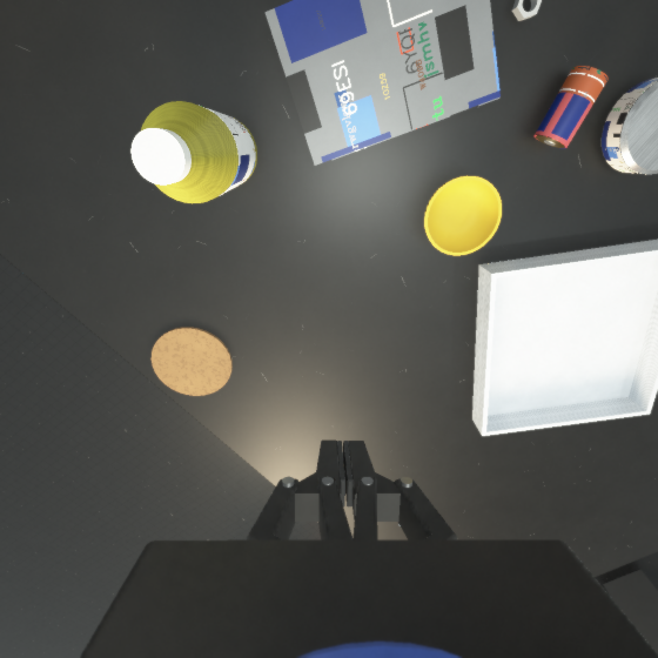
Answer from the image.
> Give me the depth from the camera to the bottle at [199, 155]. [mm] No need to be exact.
239
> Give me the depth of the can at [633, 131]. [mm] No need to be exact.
353
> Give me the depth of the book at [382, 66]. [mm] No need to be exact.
339
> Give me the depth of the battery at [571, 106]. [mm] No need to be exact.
346
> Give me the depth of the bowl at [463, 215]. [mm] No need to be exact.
412
